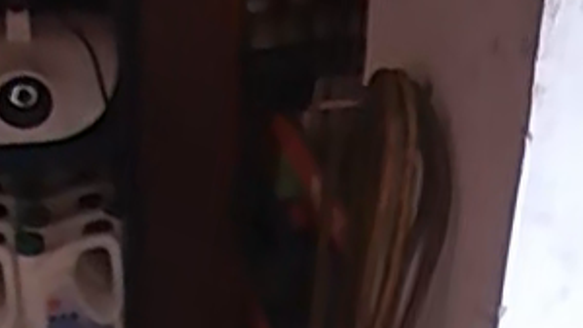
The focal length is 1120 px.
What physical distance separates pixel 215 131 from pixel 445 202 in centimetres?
89.3

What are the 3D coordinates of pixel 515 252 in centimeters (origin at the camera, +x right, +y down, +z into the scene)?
(15.6, 6.2, 78.7)

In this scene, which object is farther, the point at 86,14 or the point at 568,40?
the point at 86,14

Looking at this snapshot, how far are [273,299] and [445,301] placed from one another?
87.9cm

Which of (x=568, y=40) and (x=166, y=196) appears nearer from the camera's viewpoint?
(x=568, y=40)

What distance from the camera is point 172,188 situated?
1.84m

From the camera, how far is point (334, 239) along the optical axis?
1406mm

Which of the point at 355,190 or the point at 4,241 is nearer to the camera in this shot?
the point at 355,190

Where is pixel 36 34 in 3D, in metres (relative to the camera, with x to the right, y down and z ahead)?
(-0.339, -0.172, 1.472)

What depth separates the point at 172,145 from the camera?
5.906 ft

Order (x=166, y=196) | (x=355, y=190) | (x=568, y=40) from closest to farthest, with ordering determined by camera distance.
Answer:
(x=568, y=40) < (x=355, y=190) < (x=166, y=196)

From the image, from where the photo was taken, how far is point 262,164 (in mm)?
1662

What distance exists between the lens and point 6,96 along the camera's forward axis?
1.45 m

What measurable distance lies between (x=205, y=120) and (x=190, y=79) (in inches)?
2.70

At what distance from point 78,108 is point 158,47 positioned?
11.13 inches

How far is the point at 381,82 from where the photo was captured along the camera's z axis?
0.86 meters

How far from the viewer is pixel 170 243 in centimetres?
188.8

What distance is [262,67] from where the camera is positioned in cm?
162.1

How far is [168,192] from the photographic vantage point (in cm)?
184.7

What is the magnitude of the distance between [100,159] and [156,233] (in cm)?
19.6

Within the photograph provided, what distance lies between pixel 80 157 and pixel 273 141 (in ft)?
1.14

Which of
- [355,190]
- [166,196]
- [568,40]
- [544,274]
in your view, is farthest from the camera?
[166,196]

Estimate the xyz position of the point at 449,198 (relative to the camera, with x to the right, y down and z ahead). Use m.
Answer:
(0.120, 0.026, 0.859)
